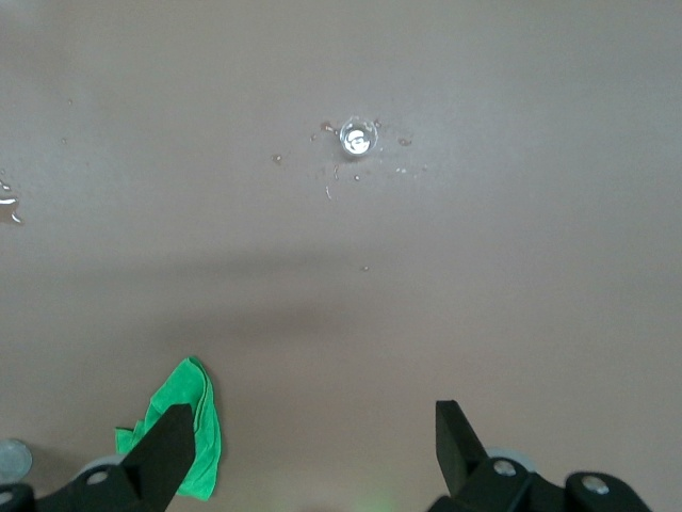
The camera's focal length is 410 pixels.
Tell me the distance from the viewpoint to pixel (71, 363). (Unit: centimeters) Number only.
67.1
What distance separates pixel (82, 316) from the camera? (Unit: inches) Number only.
25.9
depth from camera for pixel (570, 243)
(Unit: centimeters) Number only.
64.1
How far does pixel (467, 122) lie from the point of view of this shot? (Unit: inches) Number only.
24.1
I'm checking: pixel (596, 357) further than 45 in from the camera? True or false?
false
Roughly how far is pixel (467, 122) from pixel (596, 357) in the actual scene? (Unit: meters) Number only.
0.437
